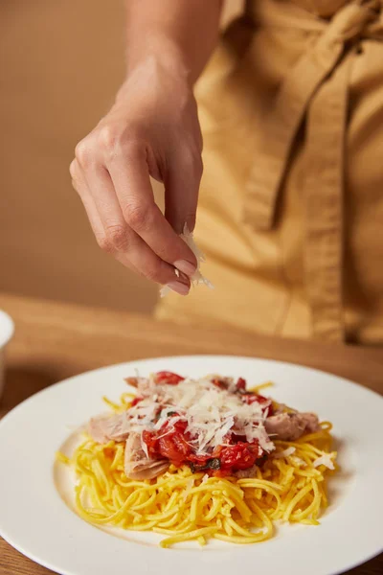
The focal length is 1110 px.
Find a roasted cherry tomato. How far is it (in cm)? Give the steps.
Pixel: (239, 456)
Opposite edges: (221, 462), (261, 448)
Size in pixels = √((261 - 221)² + (462 - 448)²) = 42 px
Real size ≈ 2.8 cm
Distance = focal length × real size / size in pixels = 1110 × 2.8 / 42 = 74.0 cm
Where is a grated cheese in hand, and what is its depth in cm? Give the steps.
Pixel: (199, 259)
Opposite edges: (187, 225), (191, 284)
Size in pixels = √((191 - 187)² + (284 - 225)²) = 59 px
Real size ≈ 3.8 cm
Distance = focal length × real size / size in pixels = 1110 × 3.8 / 59 = 71.5 cm
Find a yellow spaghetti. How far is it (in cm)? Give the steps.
Pixel: (203, 494)
Opposite edges: (77, 494), (326, 490)
Size in pixels = √((326 - 77)² + (494 - 490)²) = 249 px
Real size ≈ 16.4 cm
Distance = focal length × real size / size in pixels = 1110 × 16.4 / 249 = 73.1 cm
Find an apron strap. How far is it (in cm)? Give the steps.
Pixel: (326, 204)
Opposite edges: (323, 336), (349, 55)
Size in pixels = √((349 - 323)² + (336 - 55)²) = 282 px
Real size ≈ 25.3 cm
Distance = focal length × real size / size in pixels = 1110 × 25.3 / 282 = 99.6 cm
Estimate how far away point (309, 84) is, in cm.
97.7
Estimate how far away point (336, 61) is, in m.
0.978
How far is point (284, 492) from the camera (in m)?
0.737
